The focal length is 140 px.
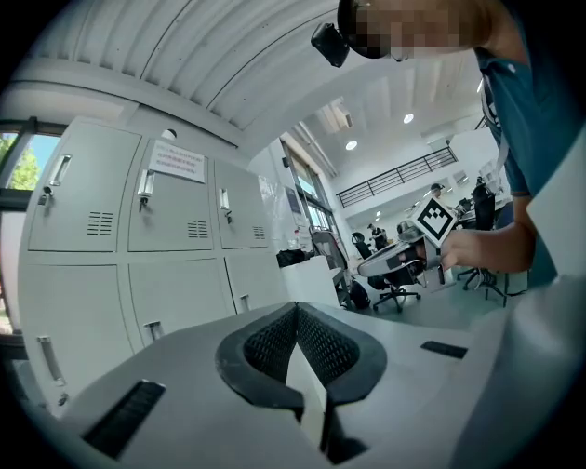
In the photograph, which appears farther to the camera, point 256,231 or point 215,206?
point 256,231

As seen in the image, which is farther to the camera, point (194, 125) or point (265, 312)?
point (194, 125)

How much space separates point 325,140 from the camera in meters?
4.973

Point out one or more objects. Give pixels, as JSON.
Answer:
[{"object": "lockers", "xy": [137, 241]}]

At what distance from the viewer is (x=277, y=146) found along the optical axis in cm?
269.3

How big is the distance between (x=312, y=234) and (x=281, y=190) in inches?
55.65

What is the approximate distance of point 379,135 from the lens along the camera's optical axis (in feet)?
15.976

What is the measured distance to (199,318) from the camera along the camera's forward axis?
328 mm

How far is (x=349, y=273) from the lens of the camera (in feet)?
7.840

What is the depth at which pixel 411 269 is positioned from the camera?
22.1cm

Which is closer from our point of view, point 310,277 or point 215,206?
point 215,206

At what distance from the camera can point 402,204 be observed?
214.48 inches

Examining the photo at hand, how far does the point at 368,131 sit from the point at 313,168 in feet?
9.799

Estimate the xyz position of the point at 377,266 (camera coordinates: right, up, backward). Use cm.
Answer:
(15.1, -5.8, -22.7)

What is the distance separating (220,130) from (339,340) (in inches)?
73.43

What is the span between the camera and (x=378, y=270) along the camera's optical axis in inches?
8.91

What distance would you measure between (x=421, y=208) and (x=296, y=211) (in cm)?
218.7

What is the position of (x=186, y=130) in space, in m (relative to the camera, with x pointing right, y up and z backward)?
(-0.997, 0.966, -0.951)
